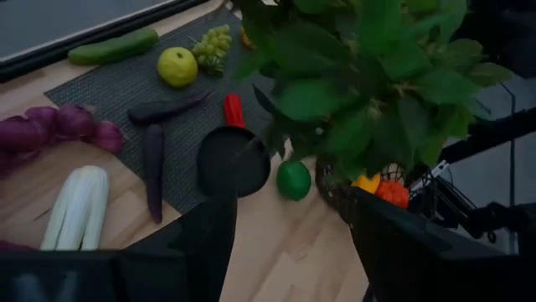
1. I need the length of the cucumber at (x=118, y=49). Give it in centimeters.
Judging from the image, the cucumber at (x=118, y=49) is about 16.4cm long.
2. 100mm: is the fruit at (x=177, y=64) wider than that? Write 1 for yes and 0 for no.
0
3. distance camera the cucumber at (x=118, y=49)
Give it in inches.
Along the camera's viewing axis, the cucumber at (x=118, y=49) is 19.7in out.
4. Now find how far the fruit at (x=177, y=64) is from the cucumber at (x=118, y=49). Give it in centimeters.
A string stretched from the cucumber at (x=118, y=49) to the fruit at (x=177, y=64) would measure 11.2cm.
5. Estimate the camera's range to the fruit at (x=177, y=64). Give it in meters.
The fruit at (x=177, y=64) appears at a camera distance of 0.510m.
